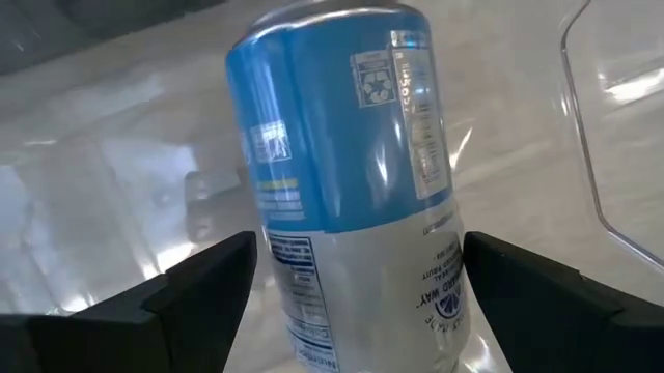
Measured at the fingertips, my distance to the can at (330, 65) is 59 mm.
